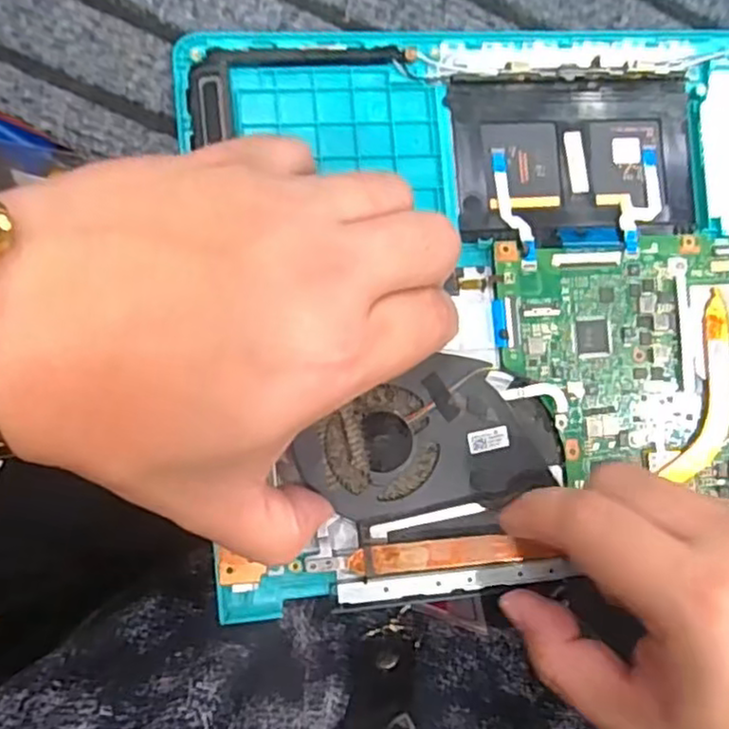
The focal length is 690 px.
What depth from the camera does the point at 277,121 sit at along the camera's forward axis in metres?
0.301

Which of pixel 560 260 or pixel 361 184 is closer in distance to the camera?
pixel 361 184

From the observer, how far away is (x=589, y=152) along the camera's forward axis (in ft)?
0.995

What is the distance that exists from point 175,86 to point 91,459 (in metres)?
0.170

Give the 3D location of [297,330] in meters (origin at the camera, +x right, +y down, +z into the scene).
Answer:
(-0.017, -0.007, 0.189)

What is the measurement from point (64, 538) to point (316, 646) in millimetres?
203

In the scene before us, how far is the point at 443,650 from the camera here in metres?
0.306

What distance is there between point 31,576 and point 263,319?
318mm

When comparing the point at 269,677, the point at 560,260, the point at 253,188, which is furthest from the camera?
the point at 560,260

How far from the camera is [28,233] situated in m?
0.185

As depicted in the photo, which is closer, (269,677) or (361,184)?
(361,184)

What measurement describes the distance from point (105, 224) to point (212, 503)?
8.4 cm

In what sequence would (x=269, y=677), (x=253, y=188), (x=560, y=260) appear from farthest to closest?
(x=560, y=260) > (x=269, y=677) > (x=253, y=188)

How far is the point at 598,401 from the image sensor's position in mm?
281

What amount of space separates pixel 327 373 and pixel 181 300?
41 millimetres

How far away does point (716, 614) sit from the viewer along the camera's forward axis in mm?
177

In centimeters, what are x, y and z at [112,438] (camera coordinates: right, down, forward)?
(-6.6, 2.2, 18.9)

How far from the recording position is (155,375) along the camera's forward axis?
0.184 metres

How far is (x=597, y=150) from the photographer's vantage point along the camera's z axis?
30.4 cm

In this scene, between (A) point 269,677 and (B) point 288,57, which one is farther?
(B) point 288,57

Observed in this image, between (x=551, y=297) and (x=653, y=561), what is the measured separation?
0.418 feet

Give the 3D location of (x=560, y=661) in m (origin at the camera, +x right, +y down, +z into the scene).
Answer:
(0.069, 0.104, 0.222)

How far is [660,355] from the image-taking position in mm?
285
